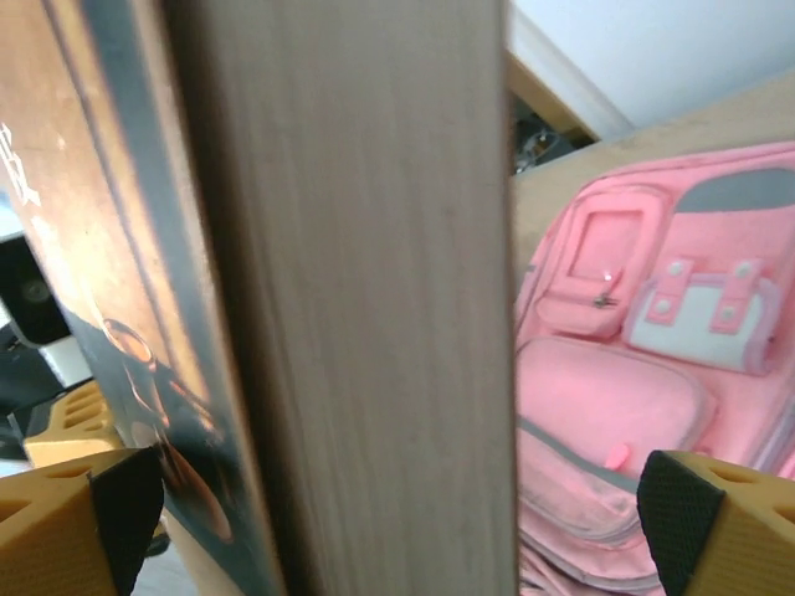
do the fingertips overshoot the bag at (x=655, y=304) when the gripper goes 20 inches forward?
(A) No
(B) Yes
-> B
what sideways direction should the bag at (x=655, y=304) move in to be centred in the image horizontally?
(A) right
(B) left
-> B
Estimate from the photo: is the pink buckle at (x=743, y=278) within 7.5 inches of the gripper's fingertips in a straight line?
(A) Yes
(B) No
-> B
